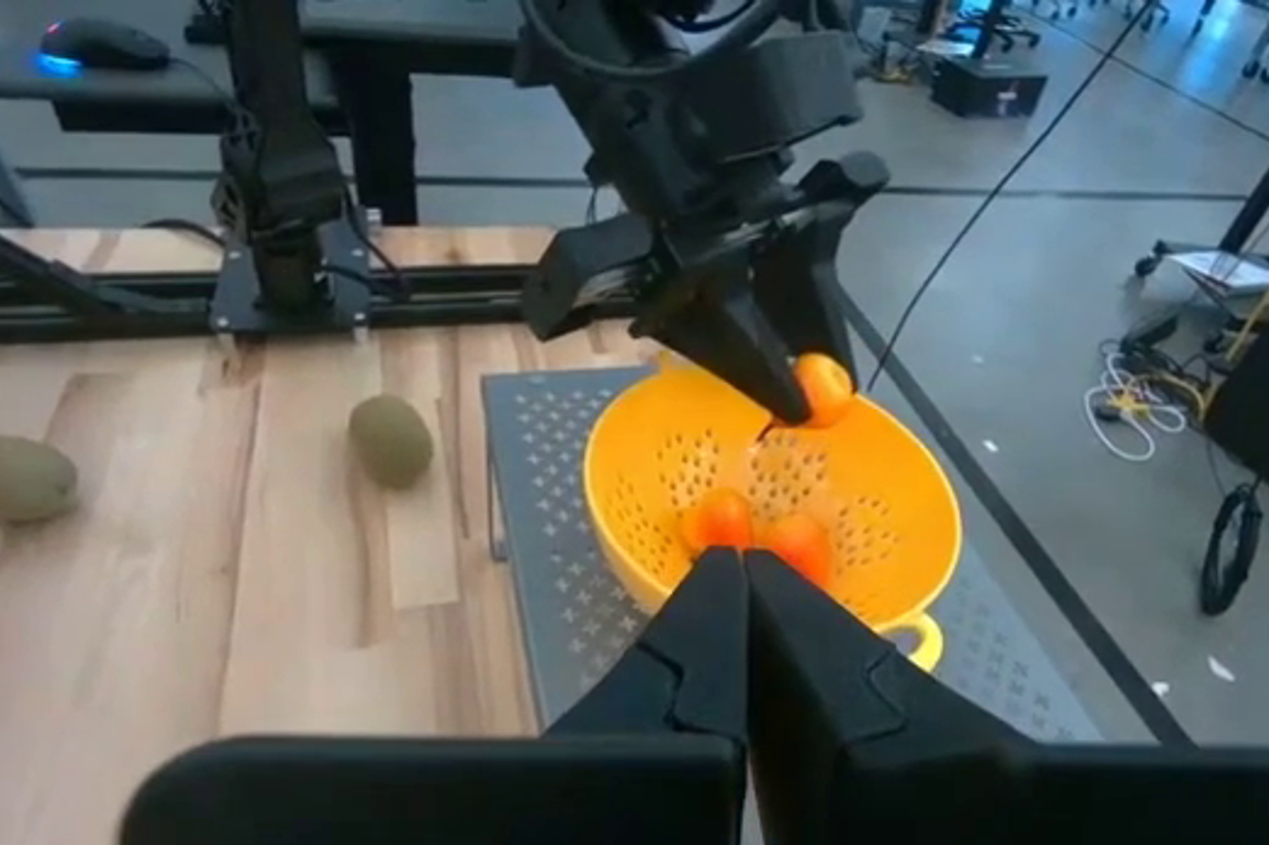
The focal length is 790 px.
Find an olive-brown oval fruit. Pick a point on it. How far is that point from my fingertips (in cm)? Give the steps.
Where the fingertips would meet: at (752, 576), depth ≈ 10.9 cm
Olive-brown oval fruit: at (8, 476), depth ≈ 48.7 cm
Ahead = object depth - fingertip depth = 48.7 - 10.9 = 37.8 cm
Right of the fingertips ≈ -42.5 cm
Down from the fingertips ≈ 0.3 cm
Straight-line distance = sqrt(ahead^2 + right^2 + down^2) = sqrt(37.8^2 + (-42.5)^2 + 0.3^2) = 56.9 cm
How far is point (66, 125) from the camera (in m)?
0.876
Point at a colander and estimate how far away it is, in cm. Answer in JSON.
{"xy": [853, 473], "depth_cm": 37.1}
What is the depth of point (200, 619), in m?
0.480
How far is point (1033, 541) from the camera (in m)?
1.873
